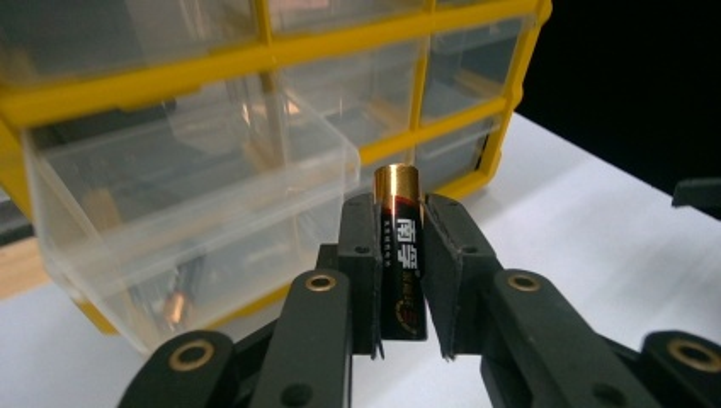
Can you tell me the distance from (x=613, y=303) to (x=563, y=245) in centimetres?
7.1

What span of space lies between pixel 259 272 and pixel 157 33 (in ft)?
0.410

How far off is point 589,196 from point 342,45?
37.3cm

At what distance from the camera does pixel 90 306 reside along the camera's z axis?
0.217 m

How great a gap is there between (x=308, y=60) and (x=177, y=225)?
0.425 feet

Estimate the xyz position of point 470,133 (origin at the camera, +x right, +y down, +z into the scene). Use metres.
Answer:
(0.107, -0.069, 0.361)

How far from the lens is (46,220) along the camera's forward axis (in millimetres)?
128

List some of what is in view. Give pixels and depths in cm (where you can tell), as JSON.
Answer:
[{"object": "AA battery", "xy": [402, 255], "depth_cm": 9.1}, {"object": "yellow organizer", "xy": [255, 63], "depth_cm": 19.9}, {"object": "clear plastic drawer", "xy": [187, 213]}]

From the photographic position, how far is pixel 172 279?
0.535ft

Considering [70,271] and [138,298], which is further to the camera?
[138,298]

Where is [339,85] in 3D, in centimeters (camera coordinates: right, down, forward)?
(-1.4, -7.9, 24.6)

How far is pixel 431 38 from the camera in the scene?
0.261m

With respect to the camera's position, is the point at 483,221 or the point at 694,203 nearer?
the point at 694,203

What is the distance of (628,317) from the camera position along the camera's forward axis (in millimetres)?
329

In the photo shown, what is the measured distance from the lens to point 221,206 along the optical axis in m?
0.139

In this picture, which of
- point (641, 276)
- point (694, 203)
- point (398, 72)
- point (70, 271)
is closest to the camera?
point (70, 271)

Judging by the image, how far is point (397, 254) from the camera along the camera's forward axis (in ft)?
0.301

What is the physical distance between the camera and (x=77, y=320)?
308mm
